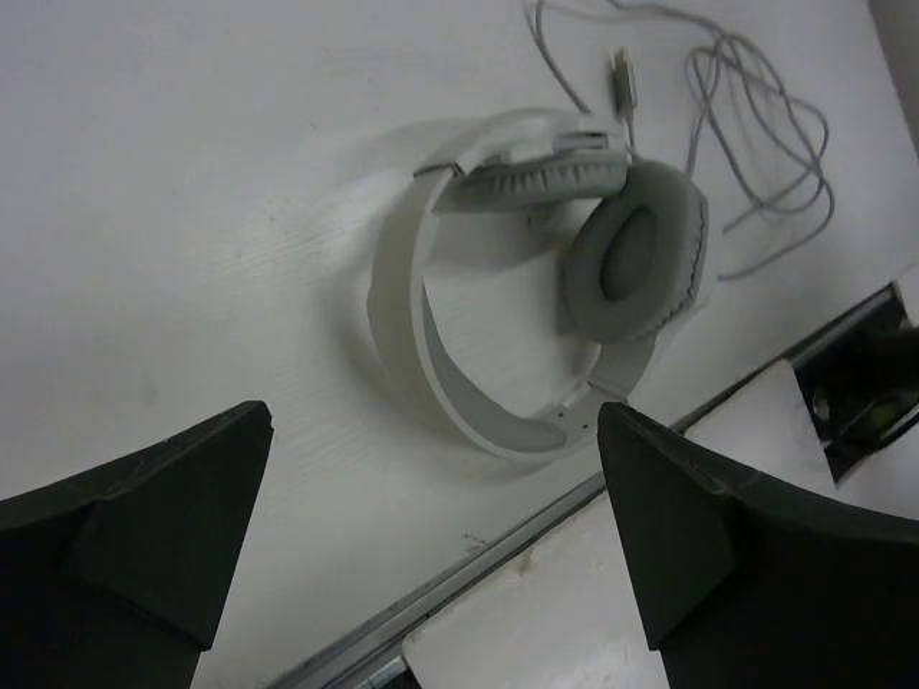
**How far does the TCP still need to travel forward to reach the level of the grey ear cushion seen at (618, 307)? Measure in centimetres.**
15.8 centimetres

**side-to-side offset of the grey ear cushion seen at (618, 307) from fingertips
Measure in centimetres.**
Right 10.2 centimetres

